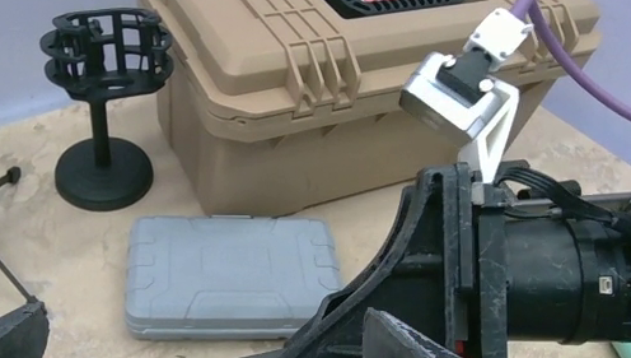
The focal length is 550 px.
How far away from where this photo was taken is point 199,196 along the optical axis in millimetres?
589

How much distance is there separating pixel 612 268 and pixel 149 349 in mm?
368

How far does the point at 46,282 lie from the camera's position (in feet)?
1.602

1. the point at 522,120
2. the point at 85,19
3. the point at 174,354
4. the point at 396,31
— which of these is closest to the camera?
the point at 85,19

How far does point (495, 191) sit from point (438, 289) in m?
0.045

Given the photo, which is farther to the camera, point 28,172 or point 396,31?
point 28,172

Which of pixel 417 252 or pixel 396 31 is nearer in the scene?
pixel 417 252

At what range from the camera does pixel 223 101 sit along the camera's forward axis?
0.435m

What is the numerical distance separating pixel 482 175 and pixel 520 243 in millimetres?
34

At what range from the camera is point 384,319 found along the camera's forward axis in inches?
5.34

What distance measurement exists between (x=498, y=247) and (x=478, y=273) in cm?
1.3

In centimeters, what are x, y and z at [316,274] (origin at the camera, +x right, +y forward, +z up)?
(-0.1, 50.5, -8.8)

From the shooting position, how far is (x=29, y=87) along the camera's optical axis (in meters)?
0.656

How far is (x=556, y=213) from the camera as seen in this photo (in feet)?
0.857

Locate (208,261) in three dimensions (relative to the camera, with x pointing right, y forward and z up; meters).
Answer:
(-0.099, 0.489, -0.076)

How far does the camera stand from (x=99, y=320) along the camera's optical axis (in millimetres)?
473

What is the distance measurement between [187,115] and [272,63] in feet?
0.460

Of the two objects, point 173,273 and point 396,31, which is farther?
point 396,31

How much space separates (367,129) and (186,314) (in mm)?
251

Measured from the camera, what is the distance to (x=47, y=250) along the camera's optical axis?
0.514 metres

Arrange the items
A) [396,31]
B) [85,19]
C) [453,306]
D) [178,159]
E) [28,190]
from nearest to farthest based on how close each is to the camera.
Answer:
[453,306]
[85,19]
[396,31]
[28,190]
[178,159]

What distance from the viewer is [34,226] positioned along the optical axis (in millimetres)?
533

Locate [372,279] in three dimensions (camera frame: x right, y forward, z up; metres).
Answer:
(0.023, 0.228, -0.042)
